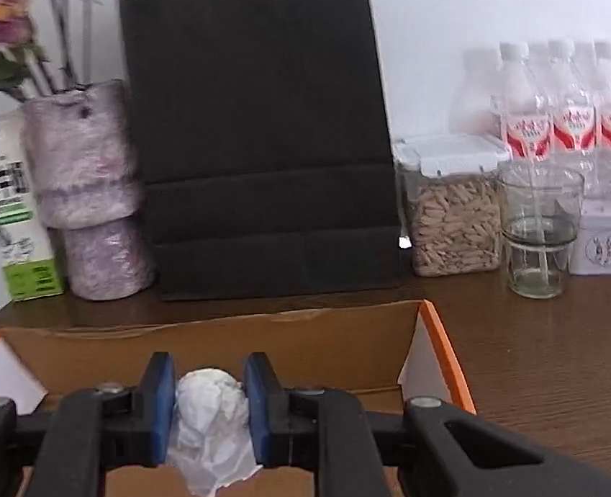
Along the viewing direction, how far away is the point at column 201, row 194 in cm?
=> 53 cm.
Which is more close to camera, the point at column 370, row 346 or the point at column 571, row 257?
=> The point at column 370, row 346.
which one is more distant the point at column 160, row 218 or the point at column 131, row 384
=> The point at column 160, row 218.
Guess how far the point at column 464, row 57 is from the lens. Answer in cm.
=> 56 cm.
